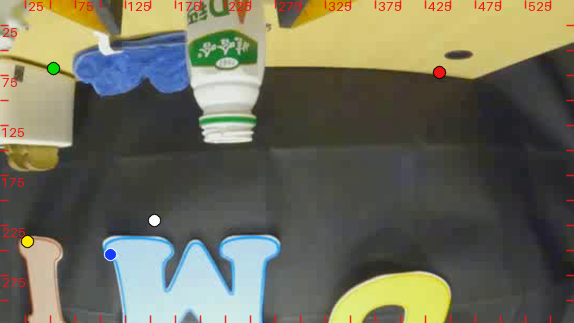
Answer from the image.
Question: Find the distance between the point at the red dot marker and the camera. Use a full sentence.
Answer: The camera sees the point at the red dot marker at a depth of 630 millimeters.

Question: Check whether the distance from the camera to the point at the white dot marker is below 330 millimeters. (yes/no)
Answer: No.

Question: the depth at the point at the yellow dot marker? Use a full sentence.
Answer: From where the picture was taken, the point at the yellow dot marker is about 544 millimeters away.

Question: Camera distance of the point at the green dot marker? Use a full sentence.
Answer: The scene depth at the point at the green dot marker is 476 millimeters.

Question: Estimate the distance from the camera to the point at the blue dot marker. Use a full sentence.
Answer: Relative to the camera, the point at the blue dot marker sits at a depth of 544 millimeters.

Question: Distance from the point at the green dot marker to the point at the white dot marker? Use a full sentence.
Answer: The estimated distance from the point at the green dot marker to the point at the white dot marker is 370 millimeters.

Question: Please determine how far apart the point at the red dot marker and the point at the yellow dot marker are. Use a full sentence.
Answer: The direct distance between the point at the red dot marker and the point at the yellow dot marker works out to 955 millimeters.

